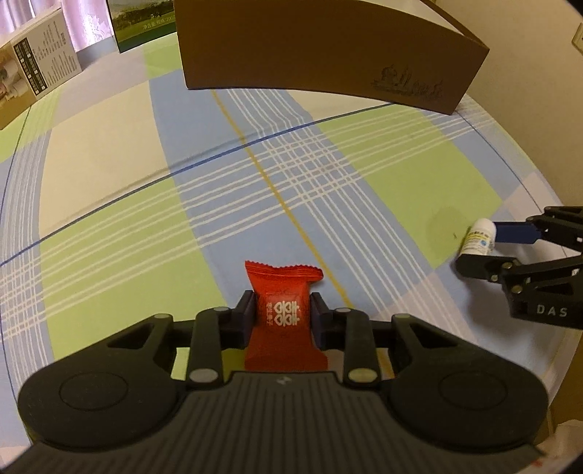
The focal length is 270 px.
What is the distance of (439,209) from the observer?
21.8 centimetres

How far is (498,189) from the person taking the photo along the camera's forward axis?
0.241m

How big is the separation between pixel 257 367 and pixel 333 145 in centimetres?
19.7

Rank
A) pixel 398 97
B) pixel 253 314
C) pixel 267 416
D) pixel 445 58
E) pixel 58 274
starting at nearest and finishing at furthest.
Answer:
pixel 267 416 → pixel 253 314 → pixel 58 274 → pixel 445 58 → pixel 398 97

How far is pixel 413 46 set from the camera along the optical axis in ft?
0.692

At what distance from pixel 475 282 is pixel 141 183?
0.297m

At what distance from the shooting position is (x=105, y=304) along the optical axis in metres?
0.160

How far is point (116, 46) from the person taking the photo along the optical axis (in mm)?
332

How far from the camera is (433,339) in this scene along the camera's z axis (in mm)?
78

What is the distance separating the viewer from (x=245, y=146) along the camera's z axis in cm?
23.3

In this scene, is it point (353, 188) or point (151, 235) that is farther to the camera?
point (353, 188)

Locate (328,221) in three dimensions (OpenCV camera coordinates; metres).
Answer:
(0.033, -0.008, 0.204)

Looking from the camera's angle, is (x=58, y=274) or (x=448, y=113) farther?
(x=448, y=113)

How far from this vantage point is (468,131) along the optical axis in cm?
28.3

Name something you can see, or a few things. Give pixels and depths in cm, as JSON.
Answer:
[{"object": "red candy packet", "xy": [282, 317], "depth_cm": 13.9}]

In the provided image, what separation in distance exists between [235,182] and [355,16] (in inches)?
7.70

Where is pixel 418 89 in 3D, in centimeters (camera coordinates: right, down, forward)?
(16.0, -17.0, 26.4)

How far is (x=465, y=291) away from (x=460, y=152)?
0.567 ft
